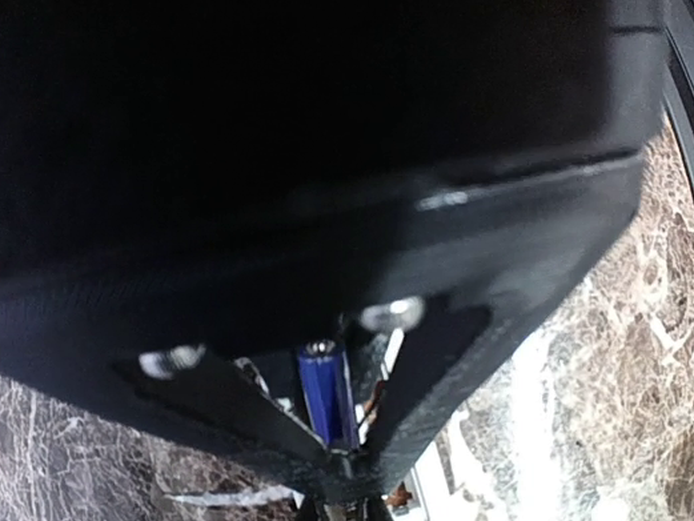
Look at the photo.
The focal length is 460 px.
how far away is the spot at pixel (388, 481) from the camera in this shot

About 8.3 cm

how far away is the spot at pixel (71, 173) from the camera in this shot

About 2.2 cm

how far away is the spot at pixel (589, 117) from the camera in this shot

About 3.0 cm

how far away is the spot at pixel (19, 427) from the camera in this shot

About 12.1 cm

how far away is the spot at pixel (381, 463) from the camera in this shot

About 7.3 cm

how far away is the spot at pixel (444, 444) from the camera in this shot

About 11.8 cm

